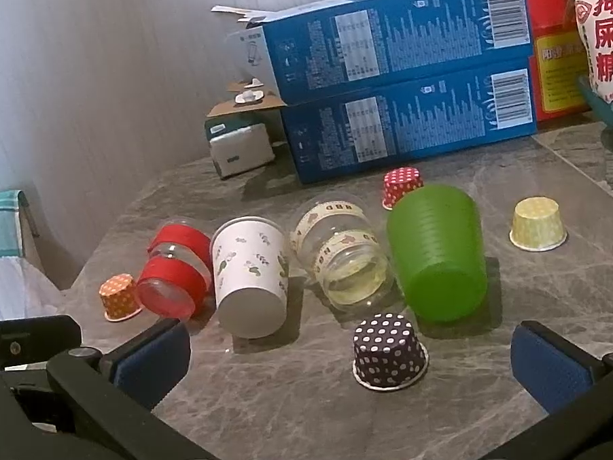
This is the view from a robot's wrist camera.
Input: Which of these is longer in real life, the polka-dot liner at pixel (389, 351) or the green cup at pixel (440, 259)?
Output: green cup
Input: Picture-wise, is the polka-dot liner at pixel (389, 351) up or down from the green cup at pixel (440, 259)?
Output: down
